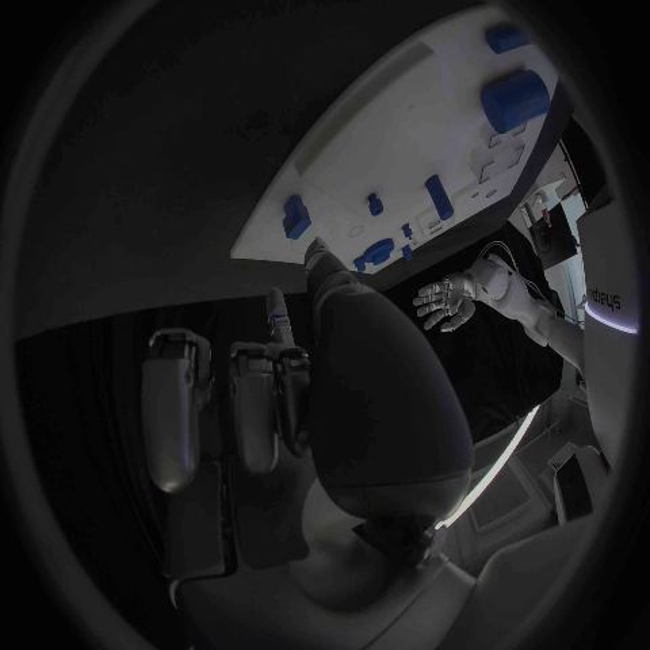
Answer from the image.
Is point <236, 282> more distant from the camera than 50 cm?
no
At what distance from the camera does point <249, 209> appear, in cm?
14.5 cm
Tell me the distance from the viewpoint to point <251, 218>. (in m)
0.150 m
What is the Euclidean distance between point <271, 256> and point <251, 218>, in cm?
6.9 cm
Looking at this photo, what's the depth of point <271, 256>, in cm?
21.9 cm
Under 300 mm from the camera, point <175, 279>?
yes
